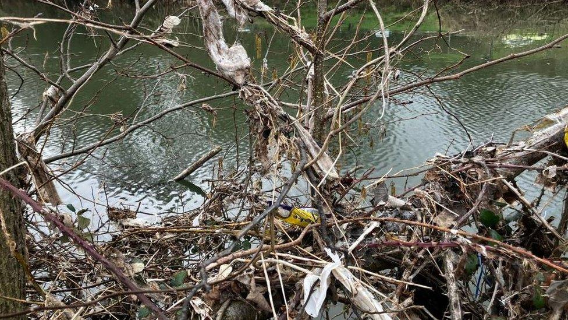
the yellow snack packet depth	8.2 ft.
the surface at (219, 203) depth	10.2 ft.
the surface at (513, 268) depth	7.6 ft.
